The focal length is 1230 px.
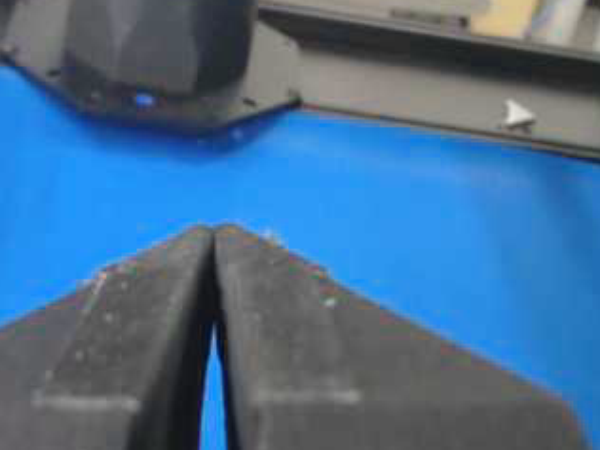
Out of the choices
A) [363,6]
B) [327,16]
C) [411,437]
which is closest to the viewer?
[411,437]

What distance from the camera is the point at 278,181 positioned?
2.445ft

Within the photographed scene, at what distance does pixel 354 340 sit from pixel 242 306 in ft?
0.051

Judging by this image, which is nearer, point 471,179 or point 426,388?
point 426,388

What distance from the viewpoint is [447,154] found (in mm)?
820

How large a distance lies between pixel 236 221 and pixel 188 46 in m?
0.110

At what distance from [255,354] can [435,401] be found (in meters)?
0.020

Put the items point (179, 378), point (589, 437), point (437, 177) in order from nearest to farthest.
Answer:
1. point (179, 378)
2. point (589, 437)
3. point (437, 177)

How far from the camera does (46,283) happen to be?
0.617 m

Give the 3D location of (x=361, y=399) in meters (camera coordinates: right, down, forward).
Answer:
(0.005, 0.013, 0.094)

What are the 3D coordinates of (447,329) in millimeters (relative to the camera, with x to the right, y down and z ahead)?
(77, 55, 657)

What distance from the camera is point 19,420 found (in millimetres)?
89

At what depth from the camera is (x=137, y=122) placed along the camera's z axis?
2.404ft

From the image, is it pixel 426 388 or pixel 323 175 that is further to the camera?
pixel 323 175

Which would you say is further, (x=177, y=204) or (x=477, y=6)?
(x=477, y=6)

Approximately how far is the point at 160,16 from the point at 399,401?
0.635 meters

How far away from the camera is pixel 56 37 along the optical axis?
0.781 meters

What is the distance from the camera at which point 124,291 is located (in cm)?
12.2

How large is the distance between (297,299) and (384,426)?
0.106ft

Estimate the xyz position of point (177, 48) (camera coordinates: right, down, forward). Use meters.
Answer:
(-0.072, -0.104, 0.722)

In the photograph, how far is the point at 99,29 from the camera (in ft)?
2.376

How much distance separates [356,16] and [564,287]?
0.306 meters

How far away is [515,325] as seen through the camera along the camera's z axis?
2.215 feet
